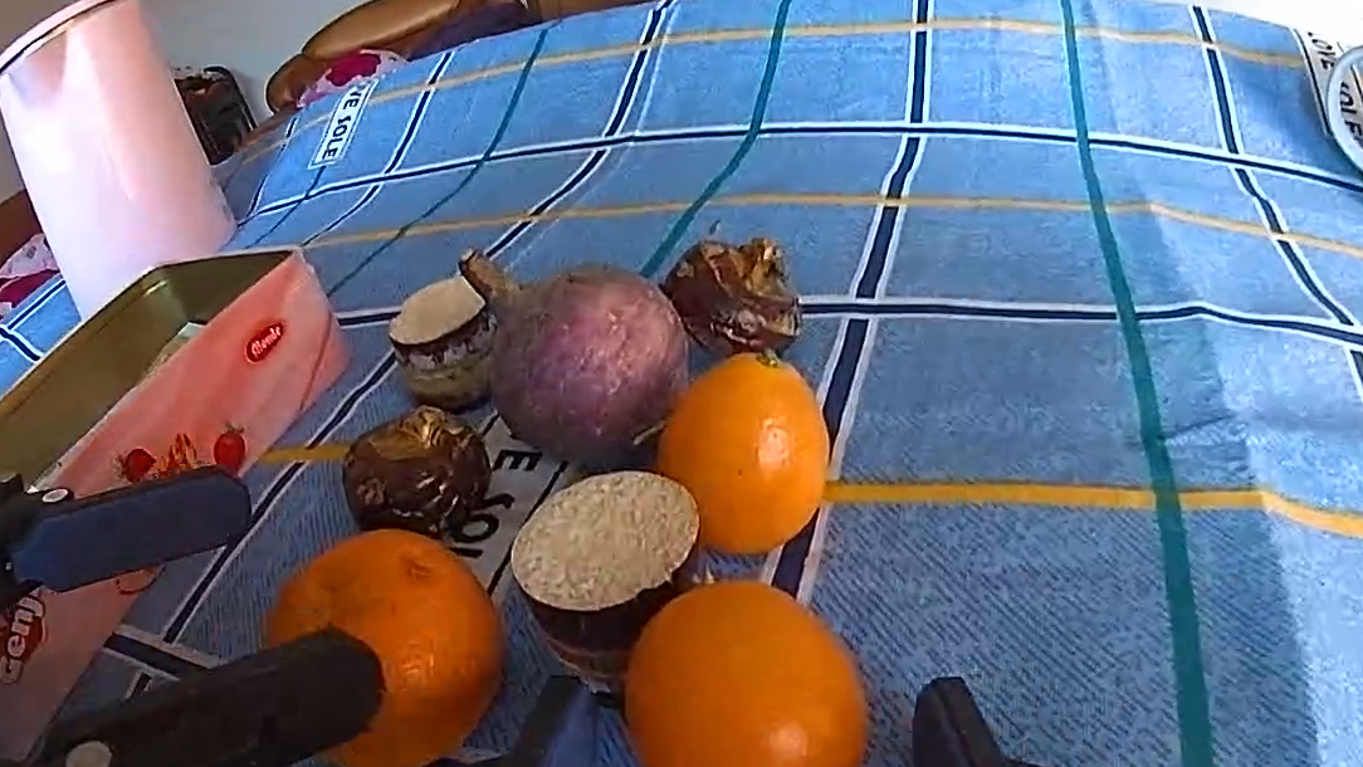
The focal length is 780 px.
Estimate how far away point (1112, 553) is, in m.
0.140
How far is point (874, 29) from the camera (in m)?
0.347
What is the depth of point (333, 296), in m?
0.295
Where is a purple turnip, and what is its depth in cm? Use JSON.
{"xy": [590, 352], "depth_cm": 16.0}
